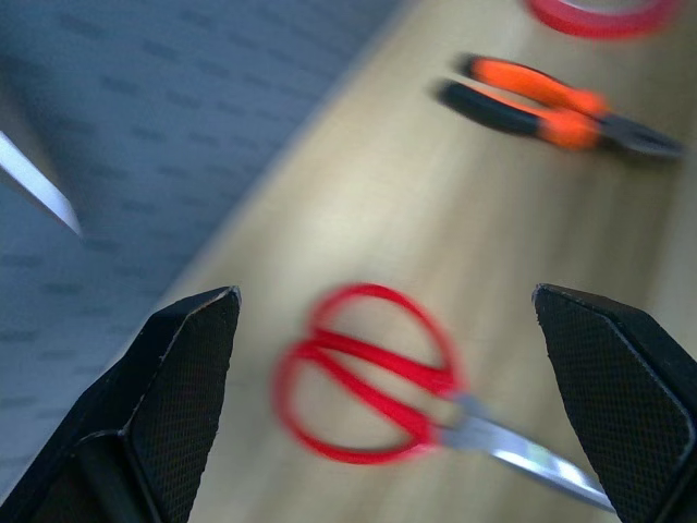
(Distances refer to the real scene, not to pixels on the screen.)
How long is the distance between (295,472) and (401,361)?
74mm

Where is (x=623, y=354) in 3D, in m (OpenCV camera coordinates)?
(0.045, 0.015, 0.070)

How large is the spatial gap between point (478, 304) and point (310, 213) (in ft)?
0.383

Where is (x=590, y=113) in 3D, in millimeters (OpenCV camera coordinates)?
(150, -93, 262)

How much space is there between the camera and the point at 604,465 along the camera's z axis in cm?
7.4

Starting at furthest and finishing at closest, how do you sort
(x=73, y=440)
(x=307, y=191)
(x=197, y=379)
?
(x=307, y=191)
(x=197, y=379)
(x=73, y=440)

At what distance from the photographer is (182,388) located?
0.231 feet

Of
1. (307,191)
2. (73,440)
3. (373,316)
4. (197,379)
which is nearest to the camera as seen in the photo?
(73,440)

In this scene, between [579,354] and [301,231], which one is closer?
[579,354]

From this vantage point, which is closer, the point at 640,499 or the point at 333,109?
the point at 640,499

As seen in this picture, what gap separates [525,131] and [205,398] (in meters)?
0.261

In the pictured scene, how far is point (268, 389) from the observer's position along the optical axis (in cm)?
22.5

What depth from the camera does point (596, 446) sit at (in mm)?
77

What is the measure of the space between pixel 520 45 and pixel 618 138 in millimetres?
129

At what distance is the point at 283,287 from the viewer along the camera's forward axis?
25.3 centimetres

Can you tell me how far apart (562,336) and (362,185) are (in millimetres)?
206

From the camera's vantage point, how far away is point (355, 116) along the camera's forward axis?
1.013 feet

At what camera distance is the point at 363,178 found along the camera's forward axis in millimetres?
285

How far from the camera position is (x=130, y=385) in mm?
62

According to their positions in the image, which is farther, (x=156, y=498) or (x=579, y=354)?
(x=579, y=354)

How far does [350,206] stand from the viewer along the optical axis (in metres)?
0.275

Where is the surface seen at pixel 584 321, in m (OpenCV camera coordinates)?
(0.045, 0.011, 0.082)

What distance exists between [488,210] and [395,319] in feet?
0.305
